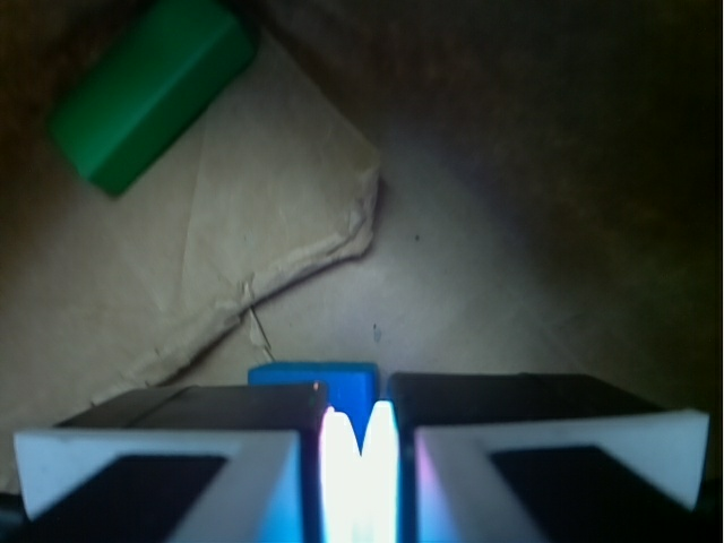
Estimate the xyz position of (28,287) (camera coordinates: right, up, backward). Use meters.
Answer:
(-0.099, -0.004, -0.111)

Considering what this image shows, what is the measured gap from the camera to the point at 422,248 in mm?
97

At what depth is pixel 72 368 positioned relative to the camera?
0.101 metres

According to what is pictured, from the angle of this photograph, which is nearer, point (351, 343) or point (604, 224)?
point (604, 224)

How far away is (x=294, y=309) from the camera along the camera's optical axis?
0.100 metres

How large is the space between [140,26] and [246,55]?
32 millimetres

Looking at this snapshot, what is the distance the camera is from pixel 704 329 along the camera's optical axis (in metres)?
0.069

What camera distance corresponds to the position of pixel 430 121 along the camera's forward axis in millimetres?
94

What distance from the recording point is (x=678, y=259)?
6.8cm

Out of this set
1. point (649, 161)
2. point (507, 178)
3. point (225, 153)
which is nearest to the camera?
point (649, 161)

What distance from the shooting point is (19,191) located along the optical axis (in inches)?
4.63

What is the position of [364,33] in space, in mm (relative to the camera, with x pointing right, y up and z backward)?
(5, 62, -94)

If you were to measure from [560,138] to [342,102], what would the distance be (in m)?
0.056

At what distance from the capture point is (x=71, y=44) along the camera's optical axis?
0.105 meters

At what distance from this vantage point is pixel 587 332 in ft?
0.281

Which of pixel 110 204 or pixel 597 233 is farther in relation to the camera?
pixel 110 204

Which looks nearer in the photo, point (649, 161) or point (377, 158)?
point (649, 161)

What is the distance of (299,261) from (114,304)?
57 millimetres

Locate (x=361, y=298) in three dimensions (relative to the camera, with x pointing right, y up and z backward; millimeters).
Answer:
(4, -6, -98)

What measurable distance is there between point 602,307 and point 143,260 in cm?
12.1

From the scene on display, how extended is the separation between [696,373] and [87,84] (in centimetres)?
17.4

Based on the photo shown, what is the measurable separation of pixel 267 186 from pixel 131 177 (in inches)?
1.69

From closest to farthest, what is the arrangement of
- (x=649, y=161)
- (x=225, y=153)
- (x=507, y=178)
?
(x=649, y=161)
(x=507, y=178)
(x=225, y=153)
